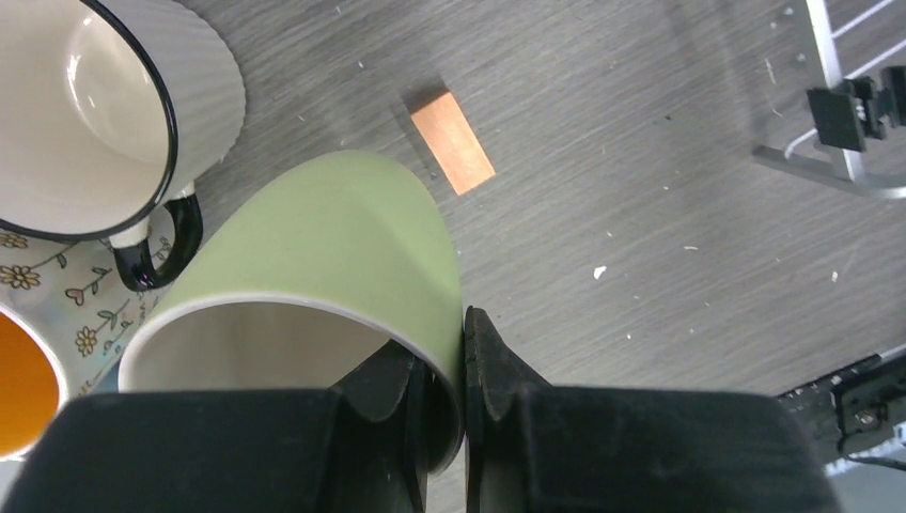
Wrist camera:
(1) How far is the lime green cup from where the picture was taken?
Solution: 9.6 cm
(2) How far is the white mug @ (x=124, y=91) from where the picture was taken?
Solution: 23.2 cm
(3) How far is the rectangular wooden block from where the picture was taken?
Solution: 23.4 cm
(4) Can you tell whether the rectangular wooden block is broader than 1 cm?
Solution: Yes
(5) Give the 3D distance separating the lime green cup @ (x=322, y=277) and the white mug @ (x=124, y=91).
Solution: 21.4 cm
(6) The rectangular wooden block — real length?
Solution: 4.9 cm
